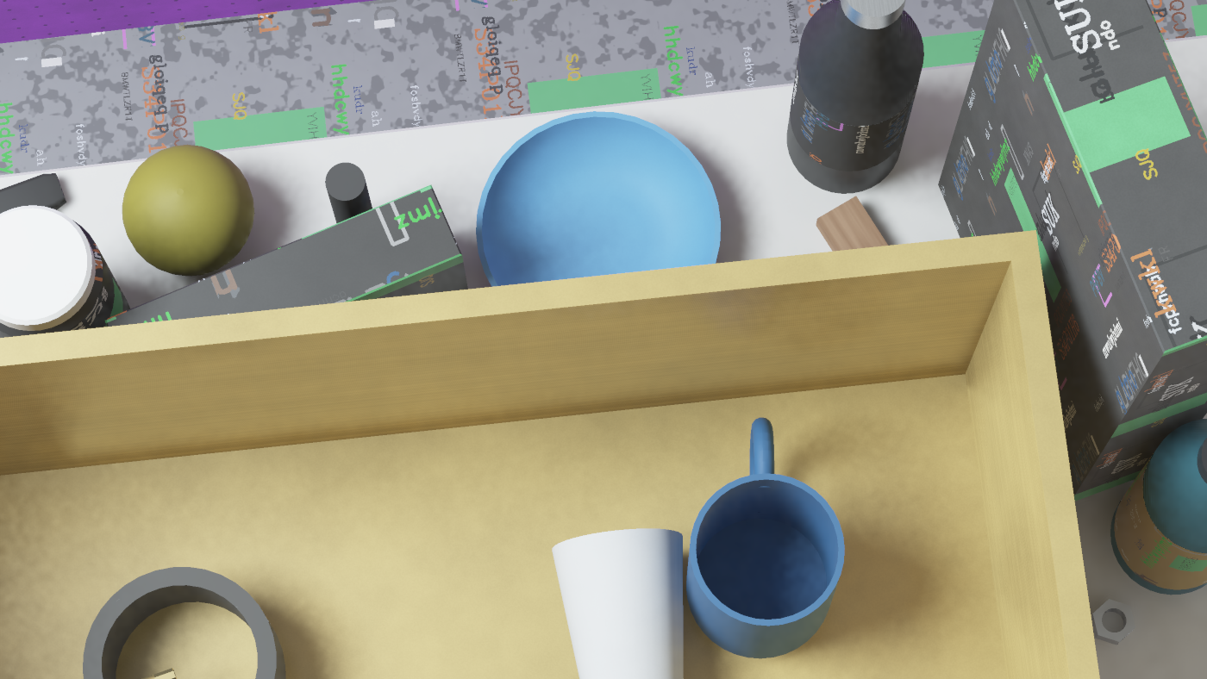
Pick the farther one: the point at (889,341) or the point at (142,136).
the point at (142,136)
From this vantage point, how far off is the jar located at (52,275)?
approximately 164 cm
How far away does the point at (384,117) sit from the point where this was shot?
approximately 252 cm
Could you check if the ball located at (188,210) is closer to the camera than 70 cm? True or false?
false
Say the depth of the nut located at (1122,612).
approximately 173 cm
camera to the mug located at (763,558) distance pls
approximately 173 cm
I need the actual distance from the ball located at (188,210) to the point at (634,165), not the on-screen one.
approximately 23 cm
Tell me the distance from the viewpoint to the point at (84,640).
approximately 173 cm
